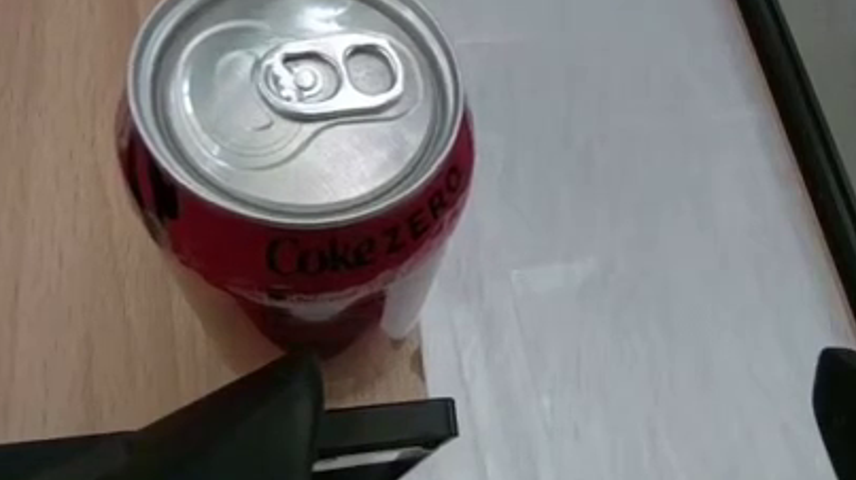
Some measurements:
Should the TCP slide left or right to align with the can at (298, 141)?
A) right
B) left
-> B
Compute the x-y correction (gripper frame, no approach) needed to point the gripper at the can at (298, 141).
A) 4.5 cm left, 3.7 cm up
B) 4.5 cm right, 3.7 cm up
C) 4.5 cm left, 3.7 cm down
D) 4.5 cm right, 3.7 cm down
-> A
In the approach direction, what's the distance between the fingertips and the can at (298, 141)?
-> 1.8 cm
